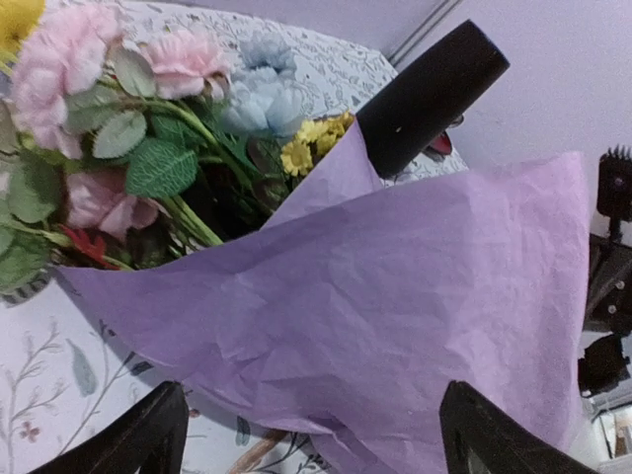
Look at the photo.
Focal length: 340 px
depth order the spot at (358, 141) vs the spot at (34, 302) - farther: The spot at (358, 141)
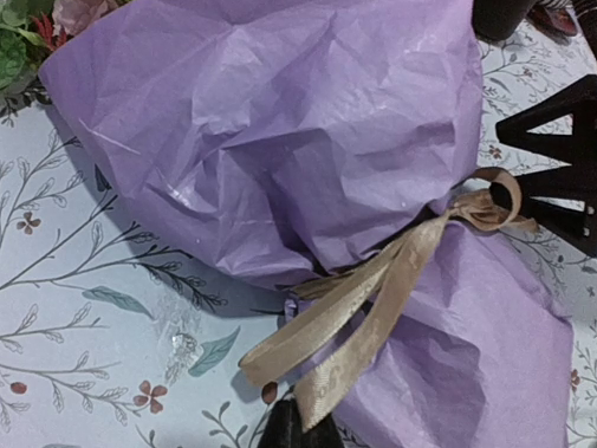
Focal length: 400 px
depth order the spot at (180, 417) vs the spot at (371, 122) - farther: The spot at (180, 417)
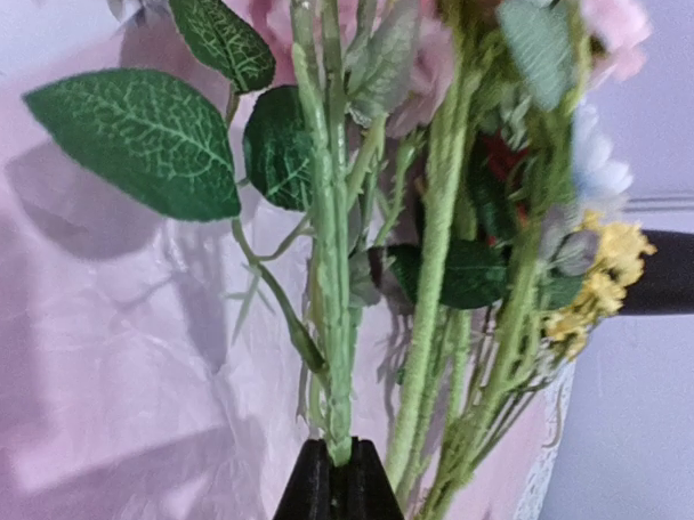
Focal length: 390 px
depth order the spot at (23, 238) vs the spot at (492, 420) - farther: The spot at (492, 420)
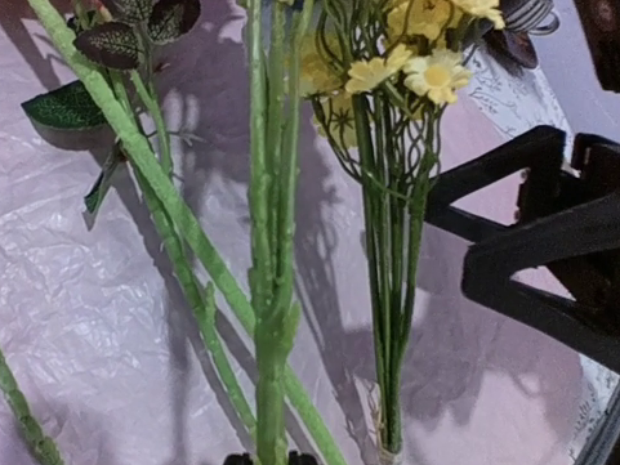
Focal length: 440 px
depth order the spot at (402, 385) vs the spot at (514, 316) - farther: The spot at (402, 385)
